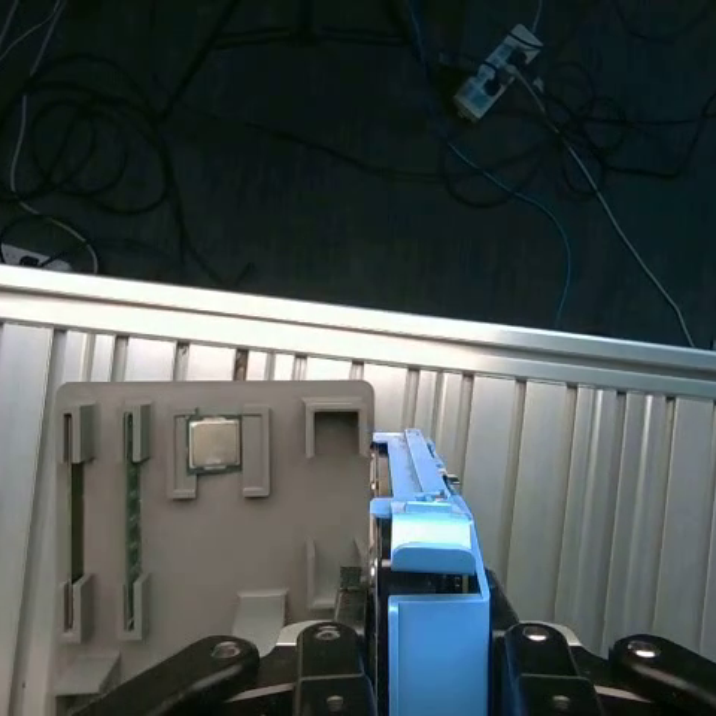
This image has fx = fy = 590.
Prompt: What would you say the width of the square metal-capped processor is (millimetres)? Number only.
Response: 32

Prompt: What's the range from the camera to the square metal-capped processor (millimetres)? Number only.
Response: 384

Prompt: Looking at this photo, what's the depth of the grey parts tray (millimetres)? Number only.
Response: 390

